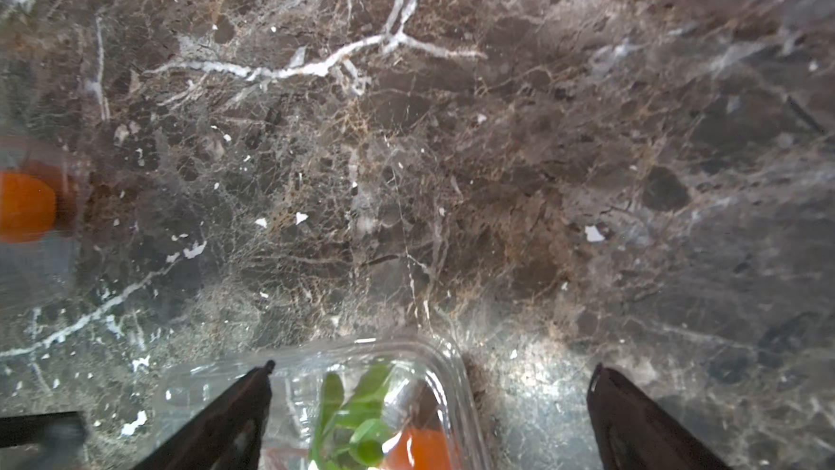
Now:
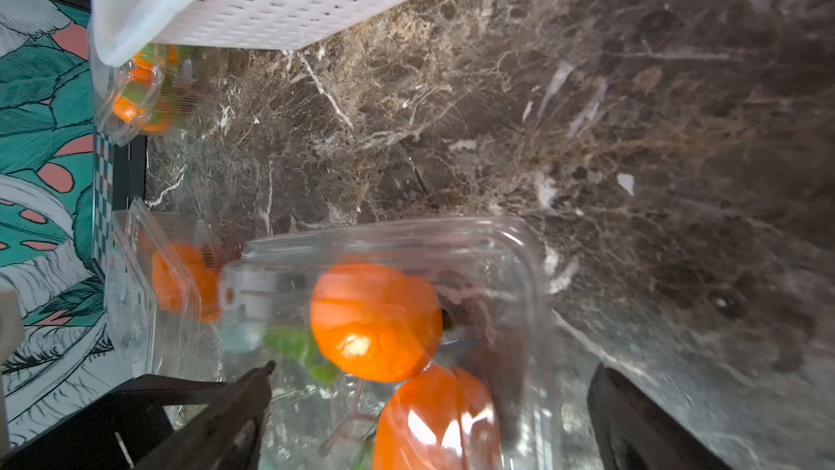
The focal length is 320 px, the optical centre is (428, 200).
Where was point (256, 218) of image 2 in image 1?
[83, 94]
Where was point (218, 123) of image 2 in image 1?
[16, 0]
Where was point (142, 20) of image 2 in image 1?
out of view
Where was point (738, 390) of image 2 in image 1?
[533, 27]
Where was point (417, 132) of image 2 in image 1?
out of view
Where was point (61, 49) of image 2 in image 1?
out of view
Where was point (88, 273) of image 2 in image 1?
out of view
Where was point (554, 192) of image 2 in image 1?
out of view
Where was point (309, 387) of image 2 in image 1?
[170, 255]
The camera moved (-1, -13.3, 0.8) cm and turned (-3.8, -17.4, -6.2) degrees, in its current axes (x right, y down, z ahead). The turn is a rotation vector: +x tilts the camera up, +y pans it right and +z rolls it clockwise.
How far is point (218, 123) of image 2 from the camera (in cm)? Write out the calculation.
In image 1: (16, 0)
Lens distortion: small, but non-square pixels can throw off triangulation
Depth ≈ 33.6 cm
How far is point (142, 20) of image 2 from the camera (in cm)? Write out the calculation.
In image 1: out of view, so can't triangulate
Depth ≈ 13.0 cm
